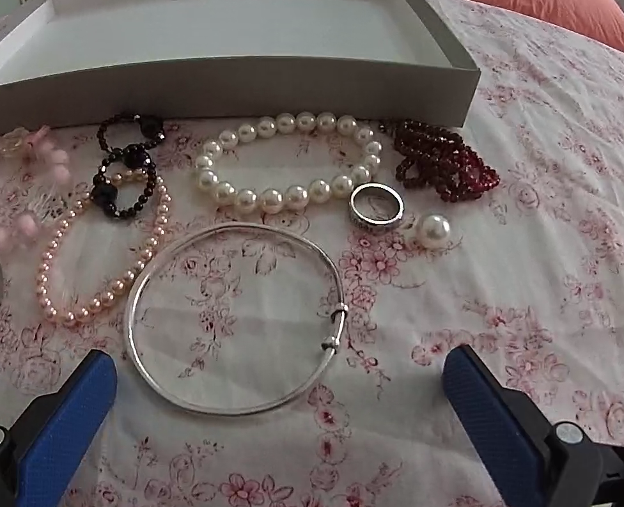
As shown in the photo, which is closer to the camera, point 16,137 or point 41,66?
point 16,137

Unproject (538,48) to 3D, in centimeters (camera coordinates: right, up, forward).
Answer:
(21.5, 18.6, 28.7)

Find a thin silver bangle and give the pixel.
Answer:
[334,272]

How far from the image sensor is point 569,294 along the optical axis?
13.8cm

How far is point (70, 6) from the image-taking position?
0.269m

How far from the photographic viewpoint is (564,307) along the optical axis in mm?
135

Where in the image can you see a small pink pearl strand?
[103,294]

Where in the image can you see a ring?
(376, 206)

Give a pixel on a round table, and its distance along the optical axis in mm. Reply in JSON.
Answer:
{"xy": [602, 272], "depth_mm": 146}

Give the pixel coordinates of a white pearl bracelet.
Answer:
(282, 195)

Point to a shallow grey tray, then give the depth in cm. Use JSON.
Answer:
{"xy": [218, 96], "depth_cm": 16.7}

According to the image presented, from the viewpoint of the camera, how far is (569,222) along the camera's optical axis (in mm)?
161

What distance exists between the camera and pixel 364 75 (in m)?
0.162

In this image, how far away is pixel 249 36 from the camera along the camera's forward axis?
233mm

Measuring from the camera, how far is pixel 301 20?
25.2 centimetres

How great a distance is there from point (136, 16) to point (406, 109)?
239mm

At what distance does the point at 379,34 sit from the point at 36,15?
0.309 metres

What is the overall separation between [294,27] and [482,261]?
0.205 m

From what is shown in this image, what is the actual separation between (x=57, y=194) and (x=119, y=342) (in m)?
0.082

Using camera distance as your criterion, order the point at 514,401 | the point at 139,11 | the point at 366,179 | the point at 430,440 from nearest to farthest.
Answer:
1. the point at 514,401
2. the point at 430,440
3. the point at 366,179
4. the point at 139,11

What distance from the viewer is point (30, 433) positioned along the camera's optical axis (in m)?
0.063

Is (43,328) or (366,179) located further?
(366,179)

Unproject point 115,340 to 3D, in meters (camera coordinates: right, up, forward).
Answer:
(-0.064, -0.029, 0.116)
